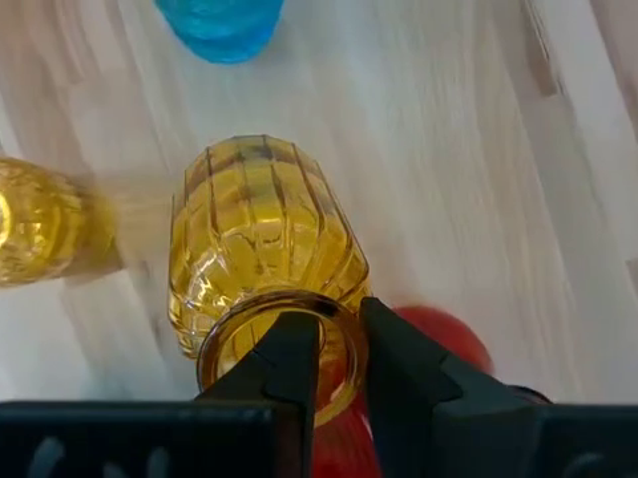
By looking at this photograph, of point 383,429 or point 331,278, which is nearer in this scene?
point 383,429

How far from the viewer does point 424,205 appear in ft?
0.791

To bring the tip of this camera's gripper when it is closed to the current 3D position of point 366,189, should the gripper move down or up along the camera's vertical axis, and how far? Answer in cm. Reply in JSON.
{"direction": "up", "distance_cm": 4.7}

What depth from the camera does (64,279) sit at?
0.850 feet

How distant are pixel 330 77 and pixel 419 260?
112 millimetres

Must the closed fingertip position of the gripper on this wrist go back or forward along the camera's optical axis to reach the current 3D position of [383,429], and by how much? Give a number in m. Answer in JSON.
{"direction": "back", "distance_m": 0.027}

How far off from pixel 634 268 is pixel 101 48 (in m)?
0.385

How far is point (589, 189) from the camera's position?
302mm

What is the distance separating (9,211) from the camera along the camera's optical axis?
0.170 metres

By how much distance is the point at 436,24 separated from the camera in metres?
0.243

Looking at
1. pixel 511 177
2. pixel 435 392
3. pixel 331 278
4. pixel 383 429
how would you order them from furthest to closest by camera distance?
pixel 511 177 → pixel 331 278 → pixel 383 429 → pixel 435 392

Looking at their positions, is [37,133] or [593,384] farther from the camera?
[593,384]

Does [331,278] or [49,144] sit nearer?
[331,278]

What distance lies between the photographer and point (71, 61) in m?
0.261

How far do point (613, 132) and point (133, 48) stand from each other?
314mm

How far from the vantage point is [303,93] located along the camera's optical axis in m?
0.233

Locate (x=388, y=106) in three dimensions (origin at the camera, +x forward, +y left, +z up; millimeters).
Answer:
(239, -38, 73)

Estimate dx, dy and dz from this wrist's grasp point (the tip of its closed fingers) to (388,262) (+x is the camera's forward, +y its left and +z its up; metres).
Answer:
(0.129, -0.032, 0.007)

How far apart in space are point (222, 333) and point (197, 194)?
51mm

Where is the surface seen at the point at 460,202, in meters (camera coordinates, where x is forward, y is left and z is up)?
(0.244, -0.079, 0.020)

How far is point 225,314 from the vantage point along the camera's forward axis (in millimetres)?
95

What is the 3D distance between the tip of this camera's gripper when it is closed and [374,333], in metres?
0.024

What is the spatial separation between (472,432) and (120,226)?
257mm

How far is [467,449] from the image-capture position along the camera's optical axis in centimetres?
5.2

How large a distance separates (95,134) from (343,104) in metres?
0.156

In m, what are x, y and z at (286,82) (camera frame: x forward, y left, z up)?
(0.232, 0.018, 0.084)

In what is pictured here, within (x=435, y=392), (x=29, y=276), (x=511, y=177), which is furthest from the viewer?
(x=511, y=177)
